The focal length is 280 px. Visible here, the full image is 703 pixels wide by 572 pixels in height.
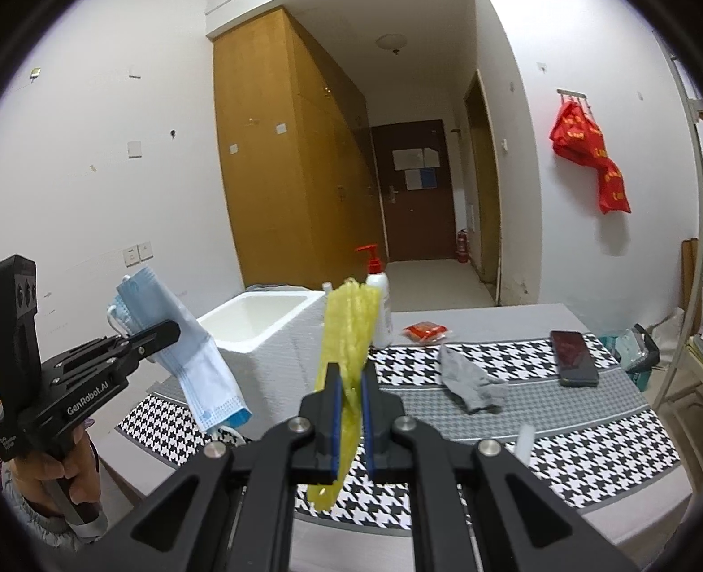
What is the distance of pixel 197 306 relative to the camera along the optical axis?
1.396 meters

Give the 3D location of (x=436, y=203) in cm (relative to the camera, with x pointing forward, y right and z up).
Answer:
(369.0, 120.6, 119.3)

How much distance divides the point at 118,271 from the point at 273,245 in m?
0.971

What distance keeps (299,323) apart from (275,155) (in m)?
1.459

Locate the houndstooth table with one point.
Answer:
(574, 443)

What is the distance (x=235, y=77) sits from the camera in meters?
1.331

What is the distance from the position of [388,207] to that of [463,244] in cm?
120.9

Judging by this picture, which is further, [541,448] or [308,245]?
[308,245]

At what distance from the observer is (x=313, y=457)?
0.063 metres

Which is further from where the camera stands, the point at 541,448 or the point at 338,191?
the point at 338,191

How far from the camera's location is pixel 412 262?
13.009 ft

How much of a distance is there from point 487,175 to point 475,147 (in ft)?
1.055

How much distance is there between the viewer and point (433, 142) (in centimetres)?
339.7

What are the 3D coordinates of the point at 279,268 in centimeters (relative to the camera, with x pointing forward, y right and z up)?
(173.0, -46.3, 11.3)

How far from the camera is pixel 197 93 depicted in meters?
1.262

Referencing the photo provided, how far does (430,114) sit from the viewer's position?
10.669ft

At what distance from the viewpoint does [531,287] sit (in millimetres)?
1371

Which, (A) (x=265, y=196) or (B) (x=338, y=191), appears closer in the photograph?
(A) (x=265, y=196)
